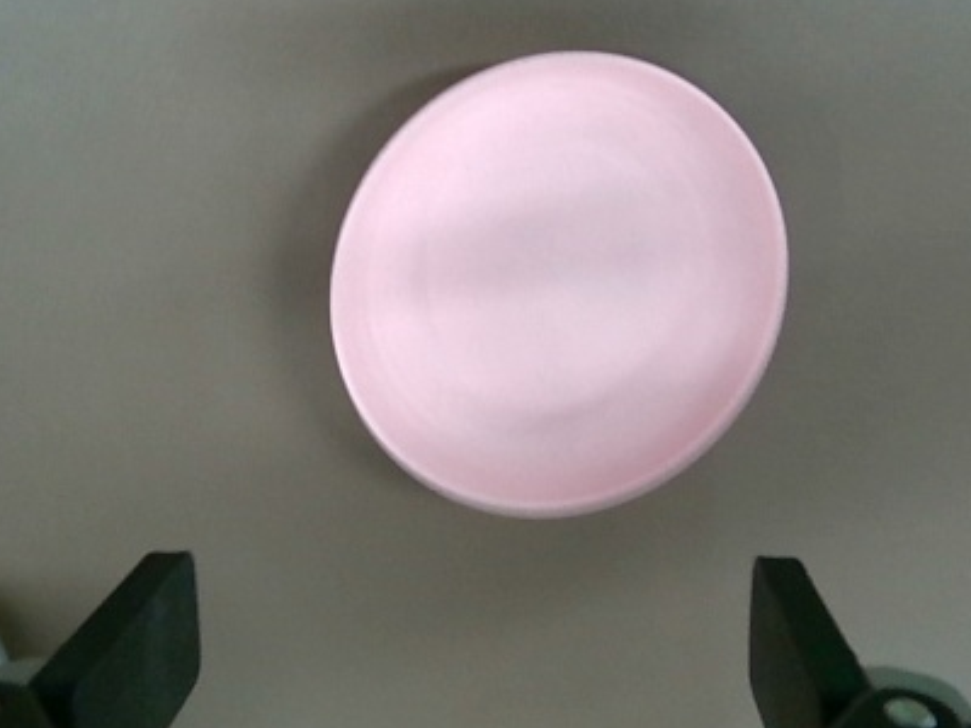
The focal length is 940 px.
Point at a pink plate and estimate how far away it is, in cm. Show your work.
Location: (559, 282)
Edge pixels: (558, 54), (558, 515)
Apparent size = 515 - 54 = 461 px
Physical size ~ 19.9 cm
Depth = focal length * physical size / apparent size = 940 * 19.9 / 461 = 40.6 cm
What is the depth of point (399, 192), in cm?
38.2
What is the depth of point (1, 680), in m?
0.114
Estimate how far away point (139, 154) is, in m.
0.365
